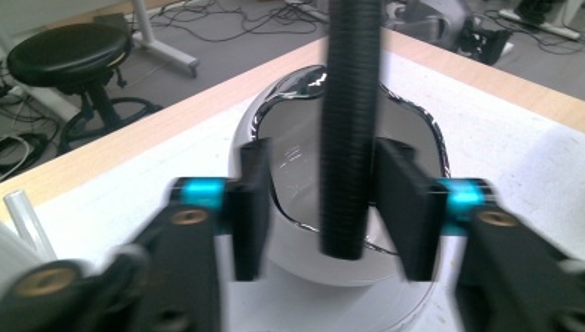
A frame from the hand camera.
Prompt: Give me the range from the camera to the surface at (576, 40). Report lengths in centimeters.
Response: 179.1 centimeters

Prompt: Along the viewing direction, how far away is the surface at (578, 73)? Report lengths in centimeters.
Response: 155.5 centimeters

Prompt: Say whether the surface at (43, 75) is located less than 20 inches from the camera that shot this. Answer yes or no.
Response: no

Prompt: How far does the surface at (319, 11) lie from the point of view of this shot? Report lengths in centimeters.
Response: 209.2 centimeters

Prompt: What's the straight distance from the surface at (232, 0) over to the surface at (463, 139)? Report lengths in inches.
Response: 94.2 inches

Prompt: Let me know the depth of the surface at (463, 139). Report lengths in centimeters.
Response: 32.2 centimeters

